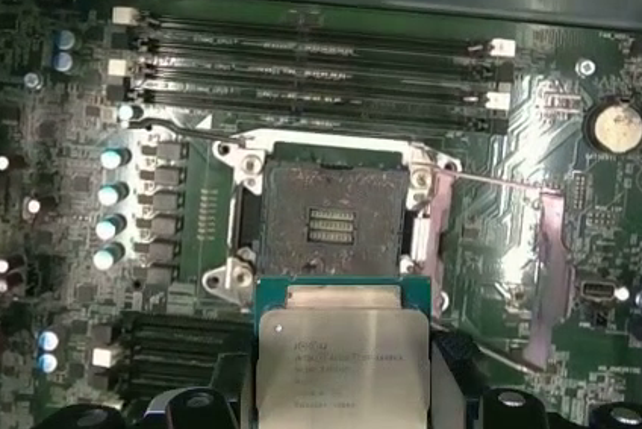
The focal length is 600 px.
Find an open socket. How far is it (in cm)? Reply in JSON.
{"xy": [332, 222], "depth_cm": 24.8}
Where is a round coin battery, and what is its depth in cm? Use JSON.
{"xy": [612, 125], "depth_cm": 24.4}
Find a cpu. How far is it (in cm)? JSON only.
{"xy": [339, 381], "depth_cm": 14.9}
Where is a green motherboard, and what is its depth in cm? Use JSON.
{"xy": [53, 164], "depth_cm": 25.2}
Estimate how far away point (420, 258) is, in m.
0.24
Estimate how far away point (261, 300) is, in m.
0.15
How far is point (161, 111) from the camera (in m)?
0.25
